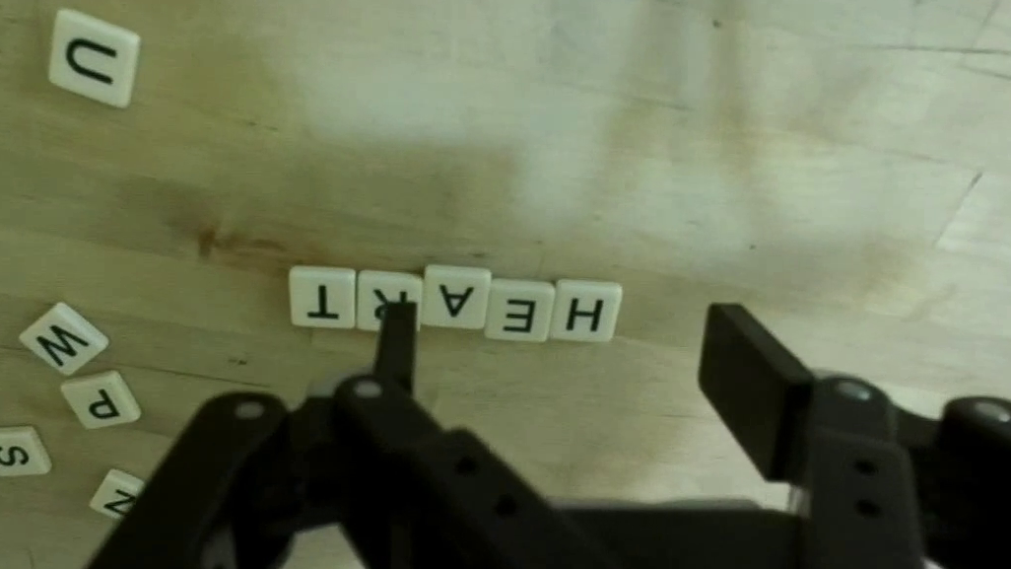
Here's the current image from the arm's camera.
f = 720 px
Input: What width must the gripper clear to close on the tile seen at <93, 60>? [centimetres] Round it.
Output: Approximately 2 cm
